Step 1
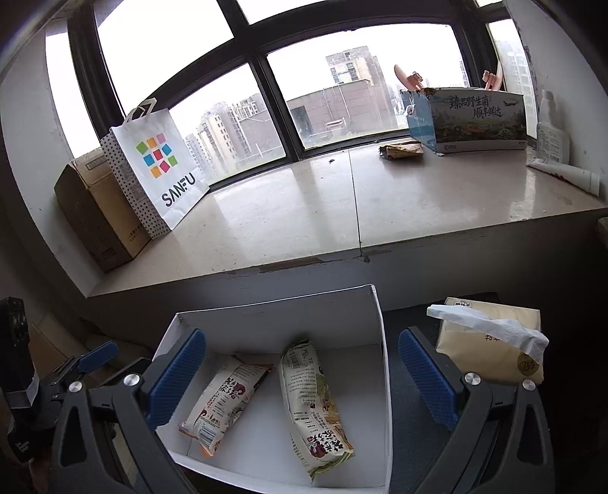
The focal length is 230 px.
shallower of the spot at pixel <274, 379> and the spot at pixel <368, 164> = The spot at pixel <274, 379>.
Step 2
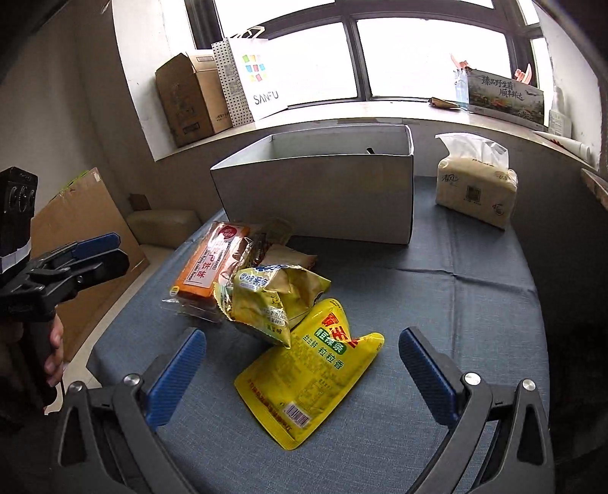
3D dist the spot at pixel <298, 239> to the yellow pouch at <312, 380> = 8.5 inches.
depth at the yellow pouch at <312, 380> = 6.5 inches.
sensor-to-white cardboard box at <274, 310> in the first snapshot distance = 10.9 inches.
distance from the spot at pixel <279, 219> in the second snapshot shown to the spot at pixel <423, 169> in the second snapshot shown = 13.4 inches.
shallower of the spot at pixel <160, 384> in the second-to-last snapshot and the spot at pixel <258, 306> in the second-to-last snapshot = The spot at pixel <160, 384> in the second-to-last snapshot.
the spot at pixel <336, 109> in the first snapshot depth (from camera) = 25.4 inches.
